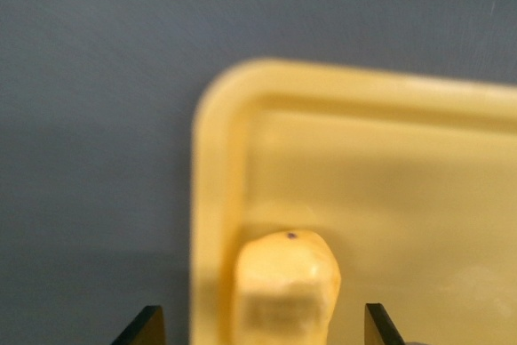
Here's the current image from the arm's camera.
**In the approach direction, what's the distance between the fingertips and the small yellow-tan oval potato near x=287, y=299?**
0.014 m.

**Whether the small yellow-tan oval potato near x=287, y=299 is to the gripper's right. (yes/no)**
Yes.

